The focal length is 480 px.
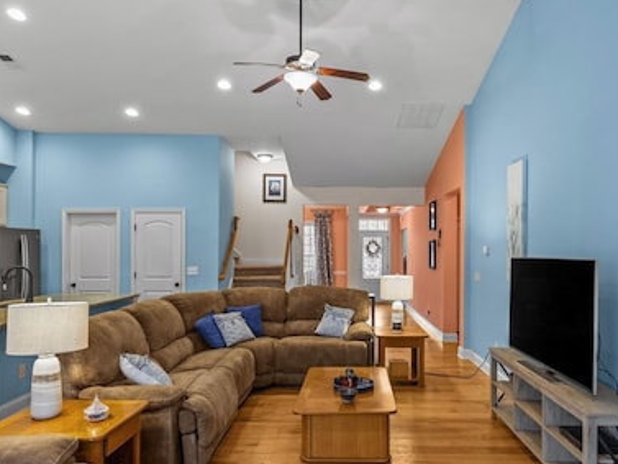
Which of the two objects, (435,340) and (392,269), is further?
(392,269)

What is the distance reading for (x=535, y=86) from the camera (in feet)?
13.5

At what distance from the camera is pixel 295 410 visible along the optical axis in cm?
312

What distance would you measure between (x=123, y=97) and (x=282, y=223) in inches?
163

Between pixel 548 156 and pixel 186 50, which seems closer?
pixel 548 156

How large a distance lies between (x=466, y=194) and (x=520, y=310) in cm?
282

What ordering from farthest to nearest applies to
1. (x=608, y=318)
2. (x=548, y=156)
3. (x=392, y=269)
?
(x=392, y=269) → (x=548, y=156) → (x=608, y=318)

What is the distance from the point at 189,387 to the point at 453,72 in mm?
4401

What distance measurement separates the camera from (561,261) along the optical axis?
300 cm

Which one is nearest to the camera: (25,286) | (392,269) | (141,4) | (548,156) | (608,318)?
(608,318)

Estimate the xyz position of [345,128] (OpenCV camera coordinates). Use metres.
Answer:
(0.54, -1.46, 6.98)

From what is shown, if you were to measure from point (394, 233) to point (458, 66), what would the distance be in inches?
300

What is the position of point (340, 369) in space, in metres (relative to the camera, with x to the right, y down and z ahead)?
(0.29, 1.21, 4.18)

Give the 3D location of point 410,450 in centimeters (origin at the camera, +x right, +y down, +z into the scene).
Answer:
(73, 155, 334)

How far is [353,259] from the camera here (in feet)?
30.5

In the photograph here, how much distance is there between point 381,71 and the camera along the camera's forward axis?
561cm

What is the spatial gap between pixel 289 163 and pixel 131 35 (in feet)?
10.7

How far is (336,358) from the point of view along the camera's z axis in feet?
15.9

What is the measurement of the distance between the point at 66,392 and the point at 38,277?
4.72 m

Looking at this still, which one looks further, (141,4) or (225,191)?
(225,191)

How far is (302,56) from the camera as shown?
3804 millimetres

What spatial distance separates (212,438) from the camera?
317 cm

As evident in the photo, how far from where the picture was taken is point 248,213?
988 cm
